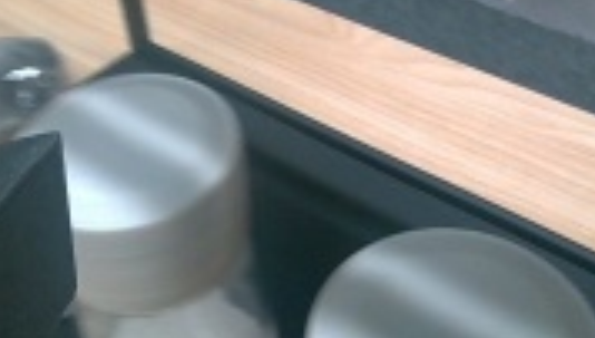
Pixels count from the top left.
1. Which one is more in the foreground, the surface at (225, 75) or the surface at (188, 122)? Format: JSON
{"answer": "surface at (188, 122)"}
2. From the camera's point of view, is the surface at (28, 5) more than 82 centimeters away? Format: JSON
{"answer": false}
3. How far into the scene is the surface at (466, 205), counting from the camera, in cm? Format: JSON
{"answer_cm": 37.3}
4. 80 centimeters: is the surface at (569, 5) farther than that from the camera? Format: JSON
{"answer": true}
